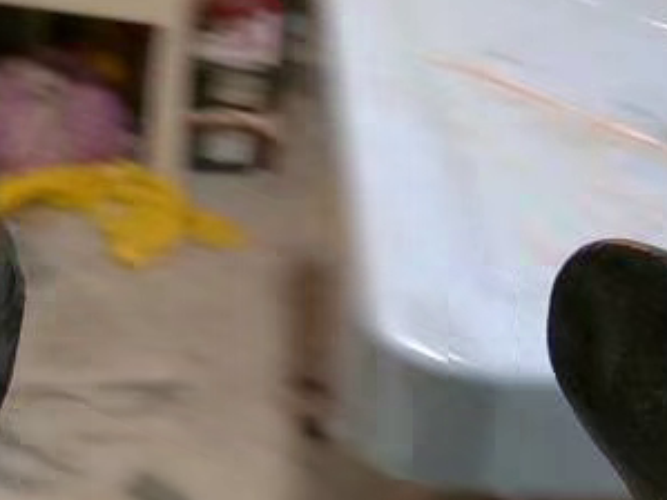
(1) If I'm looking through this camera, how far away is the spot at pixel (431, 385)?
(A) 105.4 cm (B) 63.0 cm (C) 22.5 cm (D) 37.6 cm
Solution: C
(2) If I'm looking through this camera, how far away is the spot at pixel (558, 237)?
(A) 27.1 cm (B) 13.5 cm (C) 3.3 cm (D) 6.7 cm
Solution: A
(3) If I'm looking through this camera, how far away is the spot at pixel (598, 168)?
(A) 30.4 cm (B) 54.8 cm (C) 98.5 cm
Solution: A
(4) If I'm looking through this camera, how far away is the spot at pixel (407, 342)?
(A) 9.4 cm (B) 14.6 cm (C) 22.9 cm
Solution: C
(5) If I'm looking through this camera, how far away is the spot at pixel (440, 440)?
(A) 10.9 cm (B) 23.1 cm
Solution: B
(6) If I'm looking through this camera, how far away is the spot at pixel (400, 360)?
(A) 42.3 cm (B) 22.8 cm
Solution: B
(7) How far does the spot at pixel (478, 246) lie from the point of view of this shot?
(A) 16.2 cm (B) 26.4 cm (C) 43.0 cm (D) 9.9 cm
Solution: B
